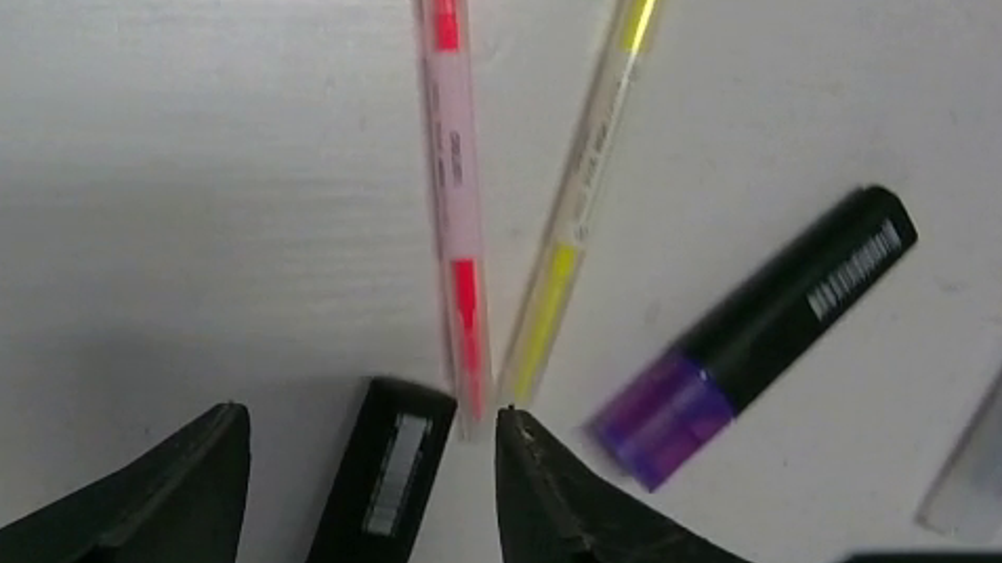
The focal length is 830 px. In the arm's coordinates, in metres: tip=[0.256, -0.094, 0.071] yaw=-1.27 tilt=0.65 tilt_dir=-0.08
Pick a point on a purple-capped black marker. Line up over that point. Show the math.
Purple-capped black marker: at (734, 356)
Where the gripper would land: (311, 332)
Offset right in the image ~ 0.111 m
Offset up in the image ~ -0.009 m
Image right, in the arm's axes = (cos(yaw), sin(yaw)) = (cos(-1.27), sin(-1.27)) = (0.296, -0.955)
Image up, in the arm's axes = (-sin(yaw), cos(yaw)) = (0.955, 0.296)
Move = offset right * image right + offset up * image up = 0.111 * (0.296, -0.955) + (-0.009) * (0.955, 0.296) = (0.024, -0.109) m
Goal = tip + move = (0.256, -0.094) + (0.024, -0.109) = (0.280, -0.203) m
Length of the move = sqrt(0.024**2 + (-0.109)**2) = 0.112 m
Lined up before the move (within 0.02 m)? 0.112 >= 0.02, so no
